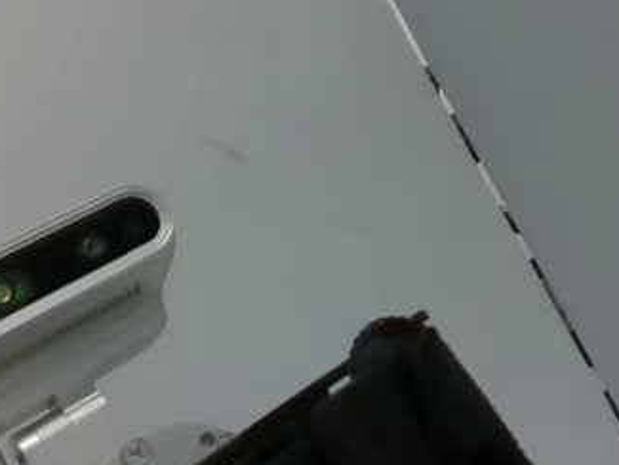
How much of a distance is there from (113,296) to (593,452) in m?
0.678

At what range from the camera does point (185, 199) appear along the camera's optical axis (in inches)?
34.94

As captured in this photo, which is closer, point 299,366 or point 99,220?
point 99,220

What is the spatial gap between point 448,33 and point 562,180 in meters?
0.151

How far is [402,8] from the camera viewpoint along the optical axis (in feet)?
3.118

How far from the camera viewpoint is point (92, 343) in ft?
1.120

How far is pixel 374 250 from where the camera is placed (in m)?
0.914

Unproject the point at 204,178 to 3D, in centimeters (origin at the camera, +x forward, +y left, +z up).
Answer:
(89.3, 8.0, 4.2)

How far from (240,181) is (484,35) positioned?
0.723ft

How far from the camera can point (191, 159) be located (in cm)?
89.3

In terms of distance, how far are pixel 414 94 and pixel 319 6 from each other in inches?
4.13

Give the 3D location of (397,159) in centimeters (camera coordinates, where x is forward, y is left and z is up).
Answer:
(92.9, -7.1, 5.9)

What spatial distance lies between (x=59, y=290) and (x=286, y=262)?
0.575 meters

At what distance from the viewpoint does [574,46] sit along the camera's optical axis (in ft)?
2.648

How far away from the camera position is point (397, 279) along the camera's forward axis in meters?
0.915

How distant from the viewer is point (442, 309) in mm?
920

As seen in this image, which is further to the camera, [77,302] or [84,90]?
[84,90]

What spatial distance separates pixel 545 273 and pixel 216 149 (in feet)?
0.933

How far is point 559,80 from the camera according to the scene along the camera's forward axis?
83.3cm

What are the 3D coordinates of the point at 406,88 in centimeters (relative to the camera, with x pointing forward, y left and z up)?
(93.9, -7.9, 11.8)

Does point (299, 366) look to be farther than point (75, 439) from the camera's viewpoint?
Yes
